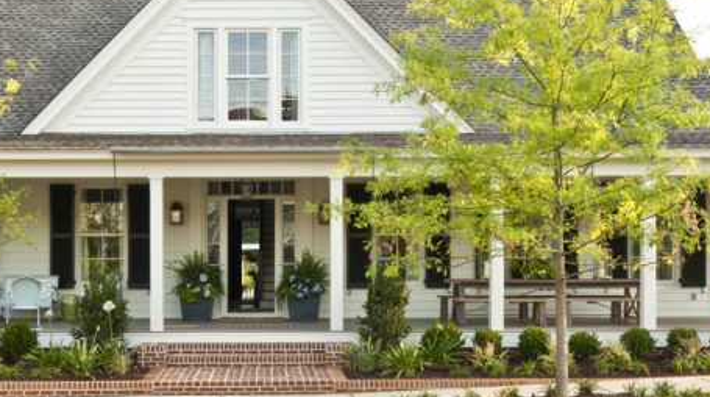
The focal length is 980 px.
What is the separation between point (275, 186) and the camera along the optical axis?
700 inches

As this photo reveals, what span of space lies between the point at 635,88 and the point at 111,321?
8.04 m

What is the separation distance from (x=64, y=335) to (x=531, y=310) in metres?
8.45

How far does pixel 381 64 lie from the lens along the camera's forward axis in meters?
17.0

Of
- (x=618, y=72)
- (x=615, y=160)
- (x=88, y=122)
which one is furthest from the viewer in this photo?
(x=88, y=122)

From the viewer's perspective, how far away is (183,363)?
14748mm

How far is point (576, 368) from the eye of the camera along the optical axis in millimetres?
14486

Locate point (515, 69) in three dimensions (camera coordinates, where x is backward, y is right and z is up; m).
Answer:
(-18.57, 2.98, 2.40)

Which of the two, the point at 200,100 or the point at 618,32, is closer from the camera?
the point at 618,32

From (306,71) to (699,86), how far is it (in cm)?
735

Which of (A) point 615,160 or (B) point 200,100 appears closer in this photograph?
(A) point 615,160

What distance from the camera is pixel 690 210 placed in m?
11.1

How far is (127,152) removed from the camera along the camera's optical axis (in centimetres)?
1462

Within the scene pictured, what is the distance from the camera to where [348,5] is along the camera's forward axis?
1672cm

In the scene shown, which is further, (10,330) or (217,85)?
(217,85)

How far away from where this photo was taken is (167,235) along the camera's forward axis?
17.6m

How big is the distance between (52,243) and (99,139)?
256 centimetres

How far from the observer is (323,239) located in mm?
17751

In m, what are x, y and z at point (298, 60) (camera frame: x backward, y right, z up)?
(-17.06, -0.98, 2.41)

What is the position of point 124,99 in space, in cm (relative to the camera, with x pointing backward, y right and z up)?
(-1672, -399, 171)

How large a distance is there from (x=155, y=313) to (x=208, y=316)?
76.0 inches

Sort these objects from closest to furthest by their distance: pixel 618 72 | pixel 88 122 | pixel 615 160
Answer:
pixel 618 72 → pixel 615 160 → pixel 88 122

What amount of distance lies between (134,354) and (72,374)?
3.98 feet
